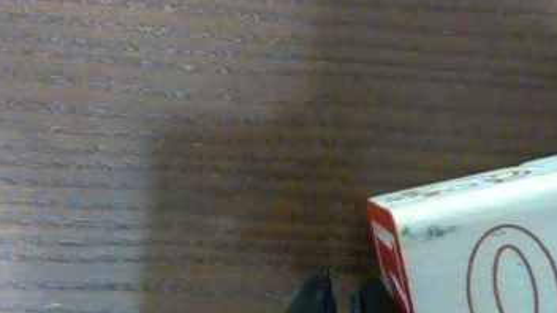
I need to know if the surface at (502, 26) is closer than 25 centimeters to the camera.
yes
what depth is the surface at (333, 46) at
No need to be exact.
About 10 centimeters.
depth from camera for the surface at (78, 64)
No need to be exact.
Somewhere near 10 centimeters.
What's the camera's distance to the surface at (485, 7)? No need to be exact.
It's roughly 10 centimeters from the lens.
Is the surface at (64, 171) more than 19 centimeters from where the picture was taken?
no
